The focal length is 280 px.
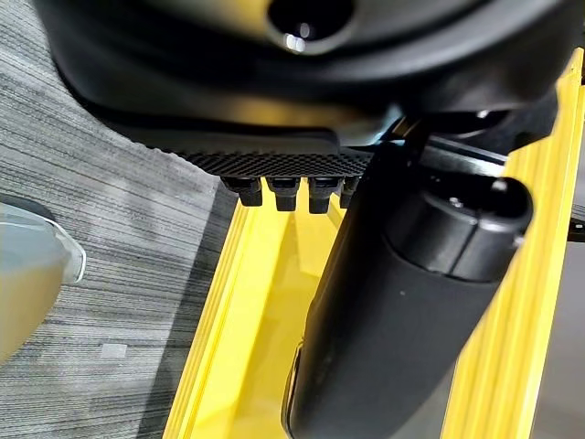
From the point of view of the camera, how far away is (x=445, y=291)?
7.3 cm

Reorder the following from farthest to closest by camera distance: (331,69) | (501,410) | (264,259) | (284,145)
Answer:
1. (264,259)
2. (501,410)
3. (284,145)
4. (331,69)

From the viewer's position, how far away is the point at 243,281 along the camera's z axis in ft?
1.708

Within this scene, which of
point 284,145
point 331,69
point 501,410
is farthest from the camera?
point 501,410

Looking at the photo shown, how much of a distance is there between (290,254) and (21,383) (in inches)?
20.47

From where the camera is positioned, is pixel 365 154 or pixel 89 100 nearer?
pixel 89 100

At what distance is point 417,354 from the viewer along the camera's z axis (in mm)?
85

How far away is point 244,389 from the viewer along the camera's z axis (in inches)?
21.70

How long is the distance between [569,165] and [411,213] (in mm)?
275

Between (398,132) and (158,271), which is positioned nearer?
(398,132)

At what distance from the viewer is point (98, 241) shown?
530 mm

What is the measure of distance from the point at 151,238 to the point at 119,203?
0.301ft

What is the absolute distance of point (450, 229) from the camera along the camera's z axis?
0.206 ft

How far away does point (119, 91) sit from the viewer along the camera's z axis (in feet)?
0.173

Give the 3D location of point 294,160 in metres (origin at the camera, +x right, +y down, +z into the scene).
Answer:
(-0.003, -0.021, 0.084)

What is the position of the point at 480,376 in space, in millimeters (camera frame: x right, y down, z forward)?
(148, 123, 236)

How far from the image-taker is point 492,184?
0.065 m

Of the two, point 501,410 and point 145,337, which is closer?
point 501,410

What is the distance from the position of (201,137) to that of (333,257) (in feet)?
0.169

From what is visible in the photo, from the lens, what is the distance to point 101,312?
54.7 cm

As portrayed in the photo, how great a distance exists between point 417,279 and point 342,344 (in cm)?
3.1

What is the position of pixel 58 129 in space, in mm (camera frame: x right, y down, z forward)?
(-425, -175, 472)

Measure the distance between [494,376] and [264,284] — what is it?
15.88 inches
